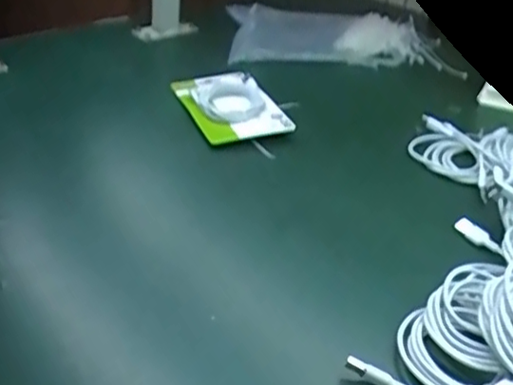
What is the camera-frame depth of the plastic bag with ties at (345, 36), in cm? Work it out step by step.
Edges: (227, 59), (467, 75)
True size across the view ≈ 34.8 cm
Size in the image = √((467 - 227)² + (75 - 59)²) = 241 px
Focal length ≈ 620 px
Depth = focal length × true size / size in the image = 620 × 34.8 / 241 = 89.5 cm
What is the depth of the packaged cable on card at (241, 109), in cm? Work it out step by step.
Edges: (170, 84), (295, 130)
True size across the view ≈ 15.2 cm
Size in the image = √((295 - 170)² + (130 - 84)²) = 133 px
Depth = focal length × true size / size in the image = 620 × 15.2 / 133 = 70.9 cm
